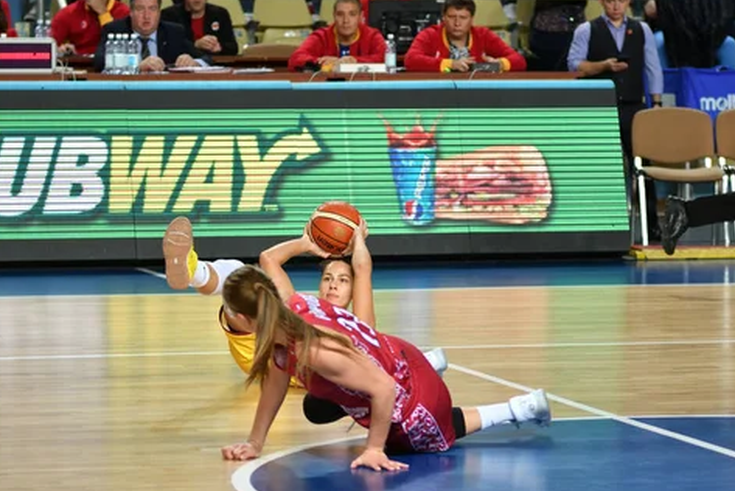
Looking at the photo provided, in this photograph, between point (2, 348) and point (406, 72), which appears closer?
point (2, 348)

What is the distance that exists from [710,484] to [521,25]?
1334 cm

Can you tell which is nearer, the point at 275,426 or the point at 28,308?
the point at 275,426

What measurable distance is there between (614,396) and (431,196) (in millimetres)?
6576

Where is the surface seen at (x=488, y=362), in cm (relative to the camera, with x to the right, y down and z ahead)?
(63, 61, 922)

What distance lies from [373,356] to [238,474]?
2.11 feet

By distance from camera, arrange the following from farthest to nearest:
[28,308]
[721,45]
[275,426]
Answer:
[721,45]
[28,308]
[275,426]

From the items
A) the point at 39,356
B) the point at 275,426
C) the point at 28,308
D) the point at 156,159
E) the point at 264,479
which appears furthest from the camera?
the point at 156,159

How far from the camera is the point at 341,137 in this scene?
14.5m

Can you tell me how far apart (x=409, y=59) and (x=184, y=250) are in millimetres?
7473

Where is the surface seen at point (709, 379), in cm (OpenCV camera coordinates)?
(166, 65, 859)

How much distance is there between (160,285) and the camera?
13.0 meters

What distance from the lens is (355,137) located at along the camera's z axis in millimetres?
14536

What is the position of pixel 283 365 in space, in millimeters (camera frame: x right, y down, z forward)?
(-295, 424, 6224)

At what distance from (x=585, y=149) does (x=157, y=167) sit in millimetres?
3592

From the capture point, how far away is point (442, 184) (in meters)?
14.6

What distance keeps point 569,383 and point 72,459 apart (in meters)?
2.81

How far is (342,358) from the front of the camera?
20.1 ft

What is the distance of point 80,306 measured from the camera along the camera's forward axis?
11724 millimetres

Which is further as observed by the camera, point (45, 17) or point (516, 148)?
point (45, 17)

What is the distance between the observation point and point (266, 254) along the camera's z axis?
814 cm

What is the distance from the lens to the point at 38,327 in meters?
10.7

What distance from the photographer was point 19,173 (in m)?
14.0
